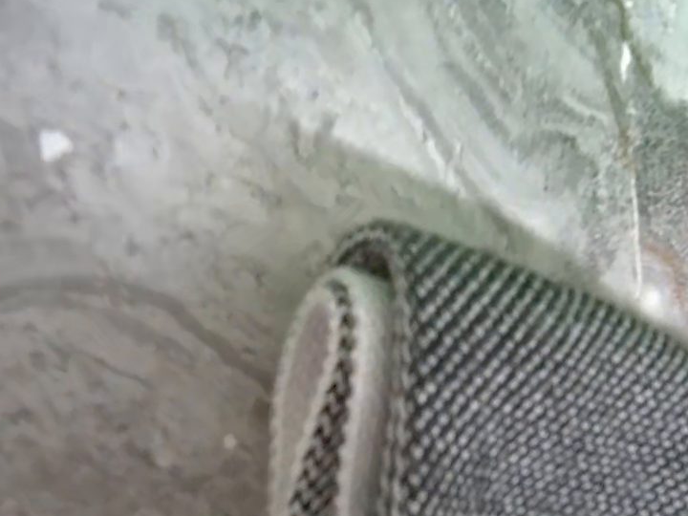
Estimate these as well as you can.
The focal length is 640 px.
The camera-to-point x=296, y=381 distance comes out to 8.5 centimeters.
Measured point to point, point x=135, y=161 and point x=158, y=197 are 0.5 centimeters apart.
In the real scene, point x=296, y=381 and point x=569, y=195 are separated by 6.9 centimeters, point to point.
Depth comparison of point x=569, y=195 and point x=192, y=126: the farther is point x=569, y=195.
